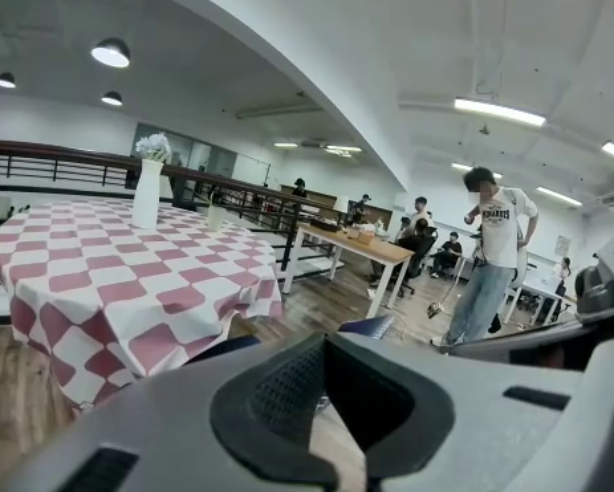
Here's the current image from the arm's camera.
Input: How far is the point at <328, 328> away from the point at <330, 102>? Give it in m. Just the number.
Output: 2.424
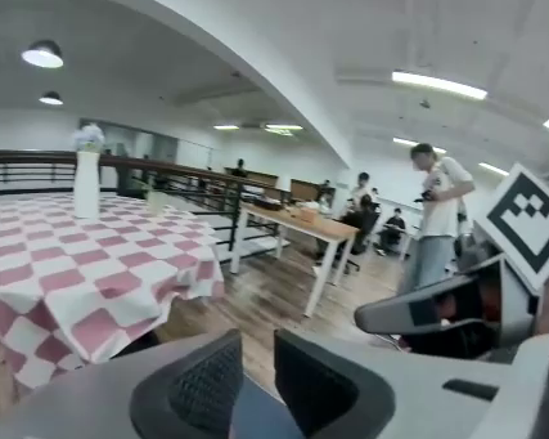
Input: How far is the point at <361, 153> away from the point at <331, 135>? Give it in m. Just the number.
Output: 2.101
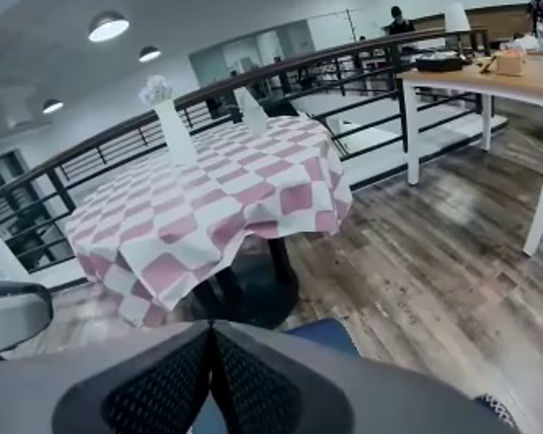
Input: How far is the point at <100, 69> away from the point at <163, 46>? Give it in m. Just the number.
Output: 1.495
